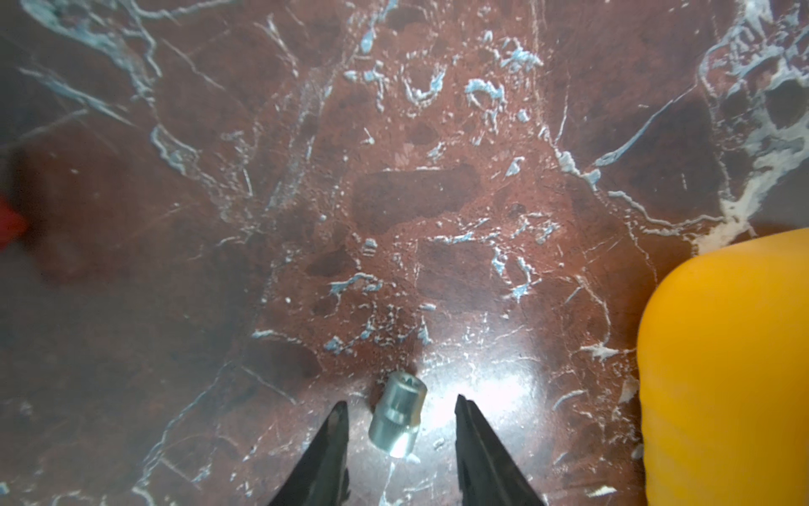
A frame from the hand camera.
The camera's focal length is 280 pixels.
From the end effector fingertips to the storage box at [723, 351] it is 10.5 cm.
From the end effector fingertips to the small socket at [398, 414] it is 1.1 cm.
